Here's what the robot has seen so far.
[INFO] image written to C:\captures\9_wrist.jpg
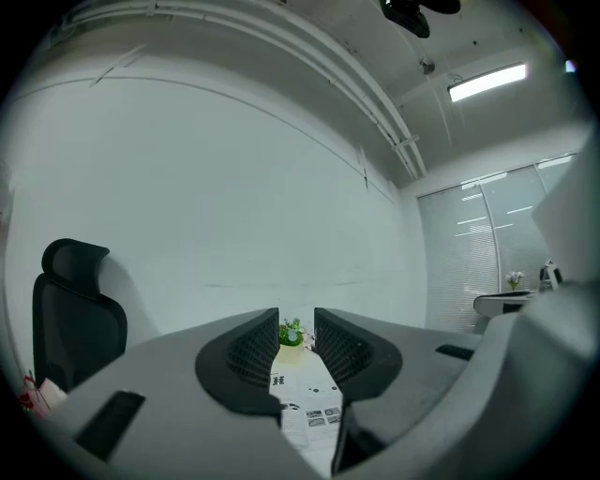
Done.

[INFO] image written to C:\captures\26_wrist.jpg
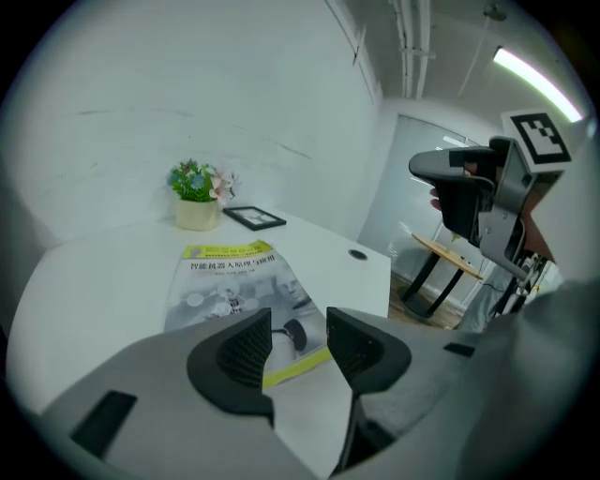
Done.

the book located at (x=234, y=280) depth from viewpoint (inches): 8.1
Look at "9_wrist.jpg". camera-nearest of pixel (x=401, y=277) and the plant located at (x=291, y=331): plant located at (x=291, y=331)
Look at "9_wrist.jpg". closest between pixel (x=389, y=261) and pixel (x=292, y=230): pixel (x=292, y=230)
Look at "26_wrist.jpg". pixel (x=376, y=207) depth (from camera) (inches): 82.8
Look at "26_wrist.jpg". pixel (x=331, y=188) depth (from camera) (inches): 49.3
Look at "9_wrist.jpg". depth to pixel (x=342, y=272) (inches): 36.9
